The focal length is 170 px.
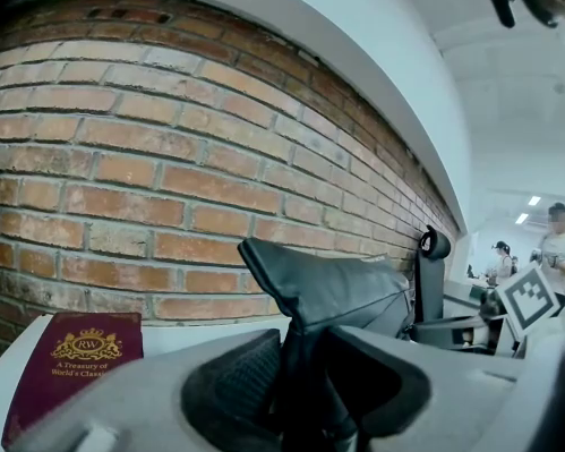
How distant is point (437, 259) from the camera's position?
2.421 ft

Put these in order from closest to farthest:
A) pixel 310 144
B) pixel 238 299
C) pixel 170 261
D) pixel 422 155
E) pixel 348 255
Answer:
pixel 170 261, pixel 238 299, pixel 310 144, pixel 348 255, pixel 422 155

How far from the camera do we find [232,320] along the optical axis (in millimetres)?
341

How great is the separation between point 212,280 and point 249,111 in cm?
34.8

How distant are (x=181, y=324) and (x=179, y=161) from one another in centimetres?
30.8

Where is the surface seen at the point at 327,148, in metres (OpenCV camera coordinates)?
(0.115, -0.206, 0.429)

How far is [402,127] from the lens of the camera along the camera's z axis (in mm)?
497

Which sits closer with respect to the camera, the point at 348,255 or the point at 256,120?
the point at 256,120

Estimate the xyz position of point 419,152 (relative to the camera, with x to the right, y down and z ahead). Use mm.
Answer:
(578, -340, 587)

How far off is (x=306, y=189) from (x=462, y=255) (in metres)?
2.550

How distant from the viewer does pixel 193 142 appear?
0.286m

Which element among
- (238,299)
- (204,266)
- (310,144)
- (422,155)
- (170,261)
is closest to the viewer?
(170,261)

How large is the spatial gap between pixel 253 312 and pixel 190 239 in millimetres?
209

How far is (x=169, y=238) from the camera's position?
279 millimetres

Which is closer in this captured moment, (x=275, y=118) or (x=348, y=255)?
(x=275, y=118)

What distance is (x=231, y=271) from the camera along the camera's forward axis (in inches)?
13.21

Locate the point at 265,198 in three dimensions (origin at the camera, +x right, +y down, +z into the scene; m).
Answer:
(-0.036, -0.057, 0.360)

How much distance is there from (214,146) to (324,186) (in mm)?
270

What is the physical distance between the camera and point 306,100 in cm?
38.5

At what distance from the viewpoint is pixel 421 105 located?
17.07 inches

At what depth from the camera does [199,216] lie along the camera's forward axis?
303 mm

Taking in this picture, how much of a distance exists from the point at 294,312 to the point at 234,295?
11.42 inches

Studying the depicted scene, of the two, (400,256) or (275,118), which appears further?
(400,256)
